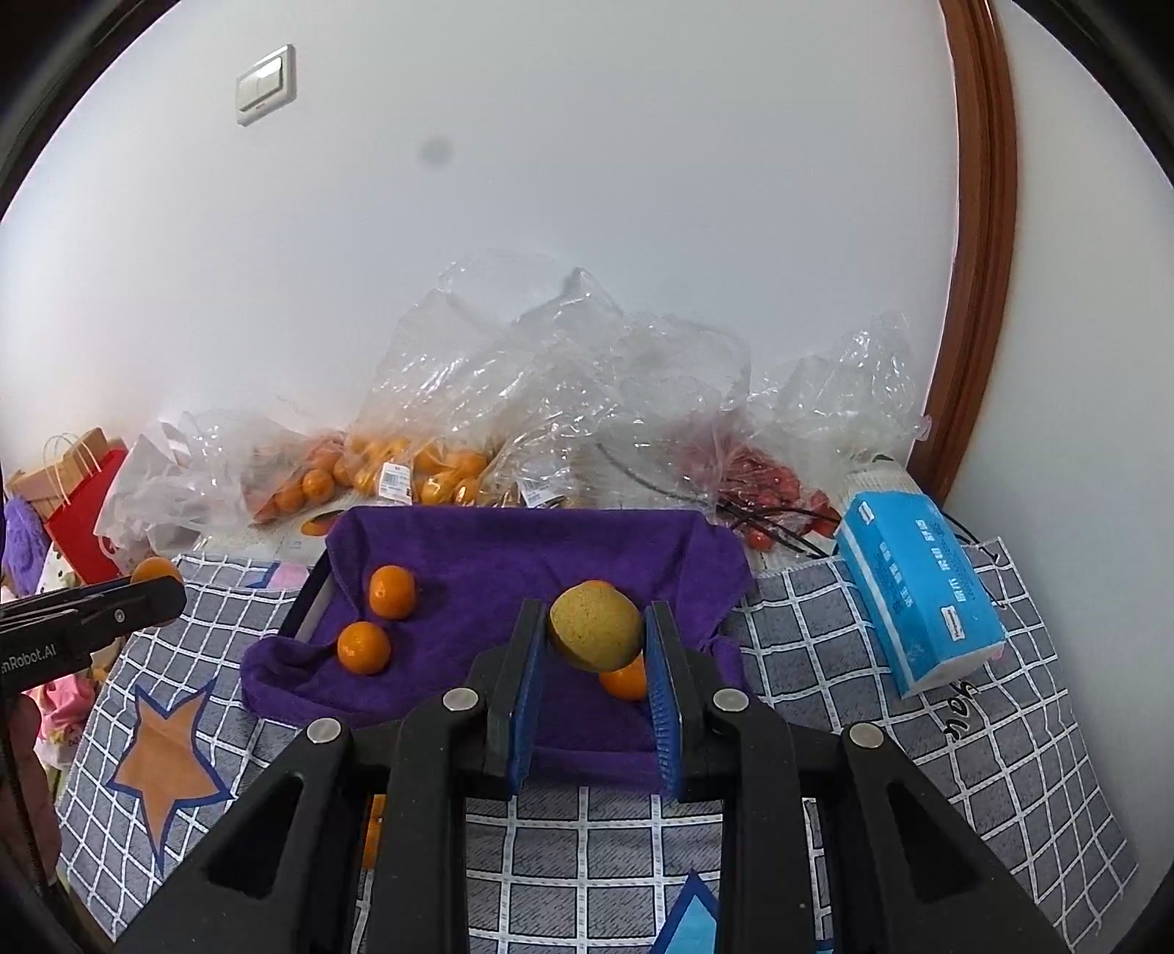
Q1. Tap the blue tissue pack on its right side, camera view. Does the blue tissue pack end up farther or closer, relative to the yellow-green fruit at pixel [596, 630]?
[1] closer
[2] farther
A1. 1

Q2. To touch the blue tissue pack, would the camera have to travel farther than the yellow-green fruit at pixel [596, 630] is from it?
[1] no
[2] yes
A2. 2

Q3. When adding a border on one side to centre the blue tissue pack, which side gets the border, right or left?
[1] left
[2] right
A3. 2

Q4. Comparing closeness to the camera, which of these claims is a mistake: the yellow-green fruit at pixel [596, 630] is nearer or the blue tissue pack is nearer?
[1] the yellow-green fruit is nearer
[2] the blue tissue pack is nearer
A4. 2

